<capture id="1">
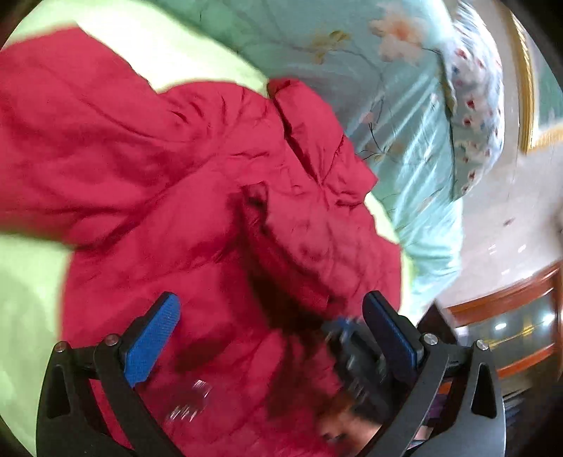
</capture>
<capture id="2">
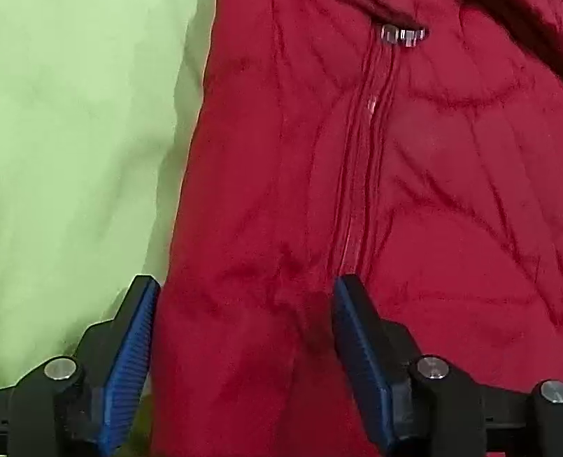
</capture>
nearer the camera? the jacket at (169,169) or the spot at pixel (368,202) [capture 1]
the jacket at (169,169)
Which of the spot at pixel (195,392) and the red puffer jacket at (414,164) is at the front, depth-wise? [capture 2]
the spot at pixel (195,392)
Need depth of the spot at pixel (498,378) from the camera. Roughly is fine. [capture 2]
around 15 centimetres
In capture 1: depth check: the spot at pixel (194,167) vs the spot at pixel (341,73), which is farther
the spot at pixel (341,73)
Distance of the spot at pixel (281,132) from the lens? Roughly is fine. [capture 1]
around 24 centimetres
